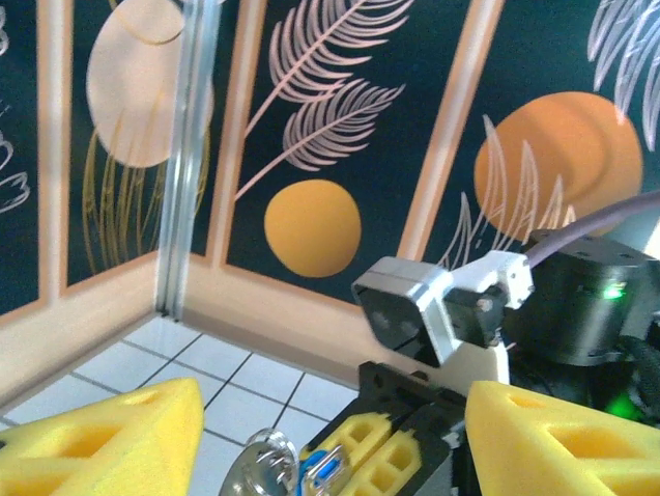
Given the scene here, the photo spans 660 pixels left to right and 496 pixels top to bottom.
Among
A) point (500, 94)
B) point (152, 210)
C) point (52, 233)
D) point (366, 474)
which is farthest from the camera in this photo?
point (152, 210)

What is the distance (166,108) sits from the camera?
67.5 centimetres

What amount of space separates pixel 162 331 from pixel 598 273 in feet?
2.257

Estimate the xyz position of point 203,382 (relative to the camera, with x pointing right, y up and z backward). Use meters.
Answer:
(-0.194, -0.206, -0.624)

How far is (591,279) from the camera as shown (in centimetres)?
20.4

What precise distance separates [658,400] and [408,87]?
0.531 metres

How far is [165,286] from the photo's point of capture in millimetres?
807

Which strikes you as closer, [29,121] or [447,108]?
[29,121]

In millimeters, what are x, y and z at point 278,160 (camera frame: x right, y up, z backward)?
(-90, 152, -712)

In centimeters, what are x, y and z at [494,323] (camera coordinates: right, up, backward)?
(6.7, -3.0, -16.5)

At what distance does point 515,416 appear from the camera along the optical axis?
0.072 meters

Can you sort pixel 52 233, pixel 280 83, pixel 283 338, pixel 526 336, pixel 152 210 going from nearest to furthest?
1. pixel 526 336
2. pixel 52 233
3. pixel 280 83
4. pixel 152 210
5. pixel 283 338

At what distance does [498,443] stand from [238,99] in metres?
0.711

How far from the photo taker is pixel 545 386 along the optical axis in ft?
0.728

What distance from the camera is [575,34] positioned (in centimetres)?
56.1

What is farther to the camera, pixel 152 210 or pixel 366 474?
pixel 152 210

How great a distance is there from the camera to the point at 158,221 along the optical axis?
74.5 centimetres

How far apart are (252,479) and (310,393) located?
54.4 centimetres

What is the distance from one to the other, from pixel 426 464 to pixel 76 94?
561 mm

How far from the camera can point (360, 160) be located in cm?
67.9

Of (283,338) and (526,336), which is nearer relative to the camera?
(526,336)

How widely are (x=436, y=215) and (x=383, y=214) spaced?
0.087 m

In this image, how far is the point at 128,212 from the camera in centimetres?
66.1
